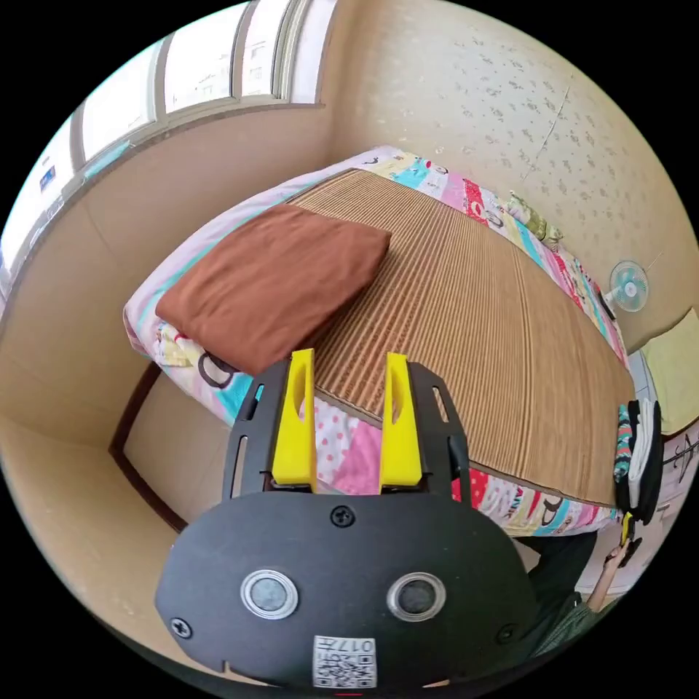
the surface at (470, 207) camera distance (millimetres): 730
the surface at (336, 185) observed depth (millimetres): 564
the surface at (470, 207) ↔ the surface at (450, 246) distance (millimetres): 527
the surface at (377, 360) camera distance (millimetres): 312
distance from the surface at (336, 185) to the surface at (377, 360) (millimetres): 658
